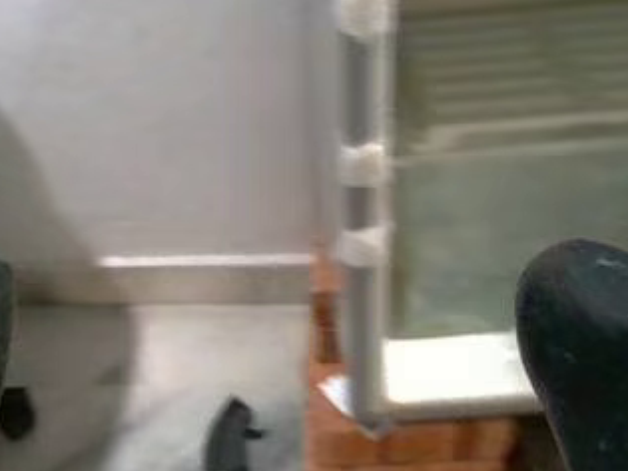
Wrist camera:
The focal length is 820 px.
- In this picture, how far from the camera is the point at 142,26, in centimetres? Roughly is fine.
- 102 cm
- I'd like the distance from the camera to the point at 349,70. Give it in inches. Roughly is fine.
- 23 in
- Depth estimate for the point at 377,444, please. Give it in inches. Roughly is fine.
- 34 in
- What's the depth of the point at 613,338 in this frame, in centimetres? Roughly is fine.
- 8 cm
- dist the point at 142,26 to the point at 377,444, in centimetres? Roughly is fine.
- 58 cm
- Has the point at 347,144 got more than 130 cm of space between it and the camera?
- No
